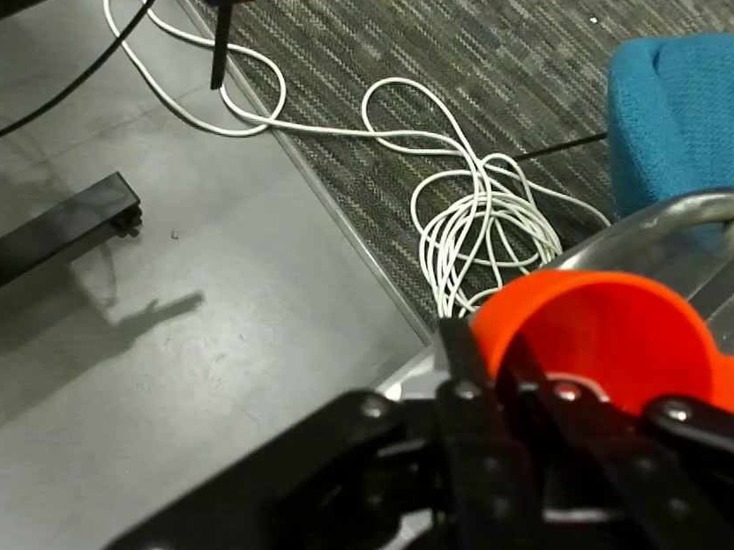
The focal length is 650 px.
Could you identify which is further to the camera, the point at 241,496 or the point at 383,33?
the point at 383,33

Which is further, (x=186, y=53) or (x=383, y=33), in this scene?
(x=383, y=33)

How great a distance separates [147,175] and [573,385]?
1.09 metres

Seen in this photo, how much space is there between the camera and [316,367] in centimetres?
111.0

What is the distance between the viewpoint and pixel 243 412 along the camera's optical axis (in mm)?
1049

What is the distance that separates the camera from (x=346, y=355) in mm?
1132

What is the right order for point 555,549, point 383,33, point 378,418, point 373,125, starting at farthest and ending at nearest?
1. point 383,33
2. point 373,125
3. point 378,418
4. point 555,549

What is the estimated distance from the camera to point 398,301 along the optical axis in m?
1.19

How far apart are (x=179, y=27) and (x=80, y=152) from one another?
31.4 centimetres

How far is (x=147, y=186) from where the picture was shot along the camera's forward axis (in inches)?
43.88

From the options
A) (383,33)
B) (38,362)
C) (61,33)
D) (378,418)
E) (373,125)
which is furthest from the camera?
(383,33)

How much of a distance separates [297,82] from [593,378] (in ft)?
3.88

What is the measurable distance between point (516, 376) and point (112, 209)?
3.193ft

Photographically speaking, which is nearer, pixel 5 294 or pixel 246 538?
pixel 246 538

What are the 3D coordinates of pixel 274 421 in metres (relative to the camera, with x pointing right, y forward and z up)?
(-0.152, 1.060, -0.242)

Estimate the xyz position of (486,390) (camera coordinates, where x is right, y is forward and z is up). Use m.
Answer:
(0.023, 0.127, -0.023)

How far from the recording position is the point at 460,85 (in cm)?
141.5

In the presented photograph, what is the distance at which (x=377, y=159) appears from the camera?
1.27 meters

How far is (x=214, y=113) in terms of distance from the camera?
1193 millimetres

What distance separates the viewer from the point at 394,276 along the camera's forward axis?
47.24 inches

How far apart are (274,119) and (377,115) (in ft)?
0.70

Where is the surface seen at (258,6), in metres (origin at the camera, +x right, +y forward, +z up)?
(-0.216, 1.300, 0.534)

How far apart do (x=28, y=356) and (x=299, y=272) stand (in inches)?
17.62
